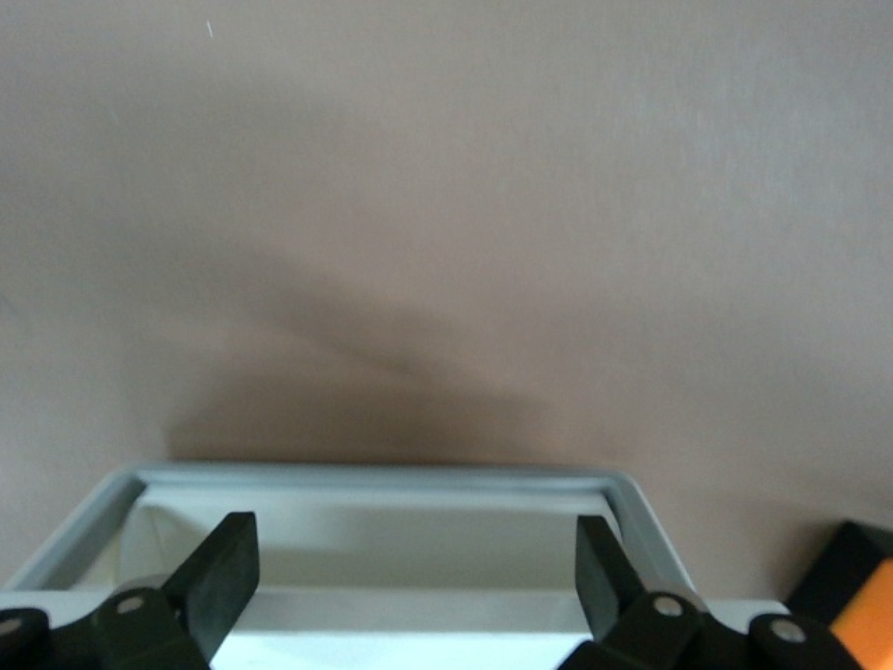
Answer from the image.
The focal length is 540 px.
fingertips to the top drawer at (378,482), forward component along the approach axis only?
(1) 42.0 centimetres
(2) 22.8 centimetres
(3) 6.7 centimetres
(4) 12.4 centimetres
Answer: 4
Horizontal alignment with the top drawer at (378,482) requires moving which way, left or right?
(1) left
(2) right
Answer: 1
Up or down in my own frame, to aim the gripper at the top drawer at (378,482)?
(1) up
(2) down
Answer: 2
